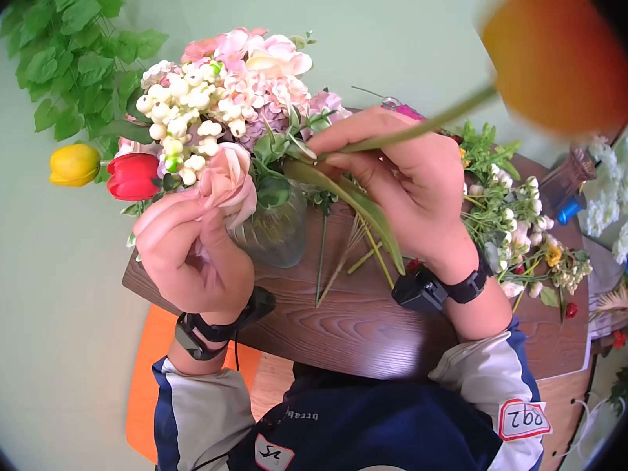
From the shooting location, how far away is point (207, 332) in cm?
21.7

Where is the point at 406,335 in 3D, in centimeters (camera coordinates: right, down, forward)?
(15.3, 16.3, 35.0)

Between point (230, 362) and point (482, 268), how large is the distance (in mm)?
744

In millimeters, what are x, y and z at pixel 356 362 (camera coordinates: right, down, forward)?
(69, 198, 335)

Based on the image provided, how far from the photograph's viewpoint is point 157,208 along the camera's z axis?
0.12 meters

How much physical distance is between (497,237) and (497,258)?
0.04 m

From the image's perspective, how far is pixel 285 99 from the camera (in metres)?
0.14

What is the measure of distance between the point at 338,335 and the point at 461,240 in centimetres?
26.0

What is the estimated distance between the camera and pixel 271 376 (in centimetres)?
95.9

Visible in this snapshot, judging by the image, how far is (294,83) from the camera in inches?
5.85

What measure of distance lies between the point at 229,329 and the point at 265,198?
0.15 meters

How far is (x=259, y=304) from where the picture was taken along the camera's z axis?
0.26 meters

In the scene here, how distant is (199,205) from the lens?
12.6 centimetres

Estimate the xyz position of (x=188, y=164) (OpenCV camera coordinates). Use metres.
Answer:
(-0.073, -0.042, 0.123)

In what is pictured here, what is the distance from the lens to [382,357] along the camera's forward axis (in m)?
0.34

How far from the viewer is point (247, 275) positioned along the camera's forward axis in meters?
0.17
